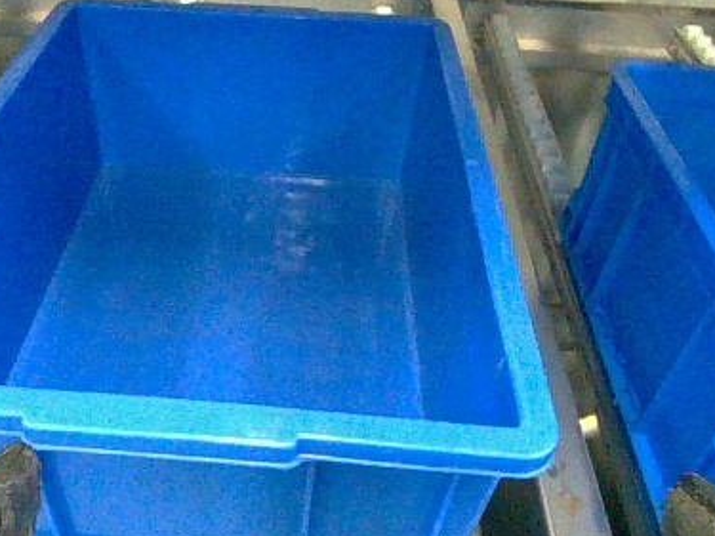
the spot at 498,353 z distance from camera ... 39.6 cm
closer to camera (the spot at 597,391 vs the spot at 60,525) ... the spot at 60,525
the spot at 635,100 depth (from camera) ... 64.9 cm
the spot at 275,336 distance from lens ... 60.8 cm
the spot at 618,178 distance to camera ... 64.6 cm
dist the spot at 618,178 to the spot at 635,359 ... 16.1 cm
